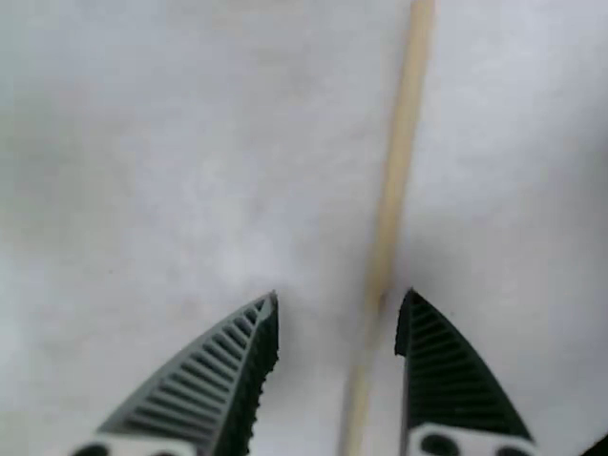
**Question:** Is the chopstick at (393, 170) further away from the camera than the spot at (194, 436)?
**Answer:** Yes.

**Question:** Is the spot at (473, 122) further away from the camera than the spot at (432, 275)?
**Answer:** No.

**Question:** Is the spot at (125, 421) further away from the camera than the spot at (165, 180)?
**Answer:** No.

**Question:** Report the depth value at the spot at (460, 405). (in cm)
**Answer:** 8.9 centimeters.

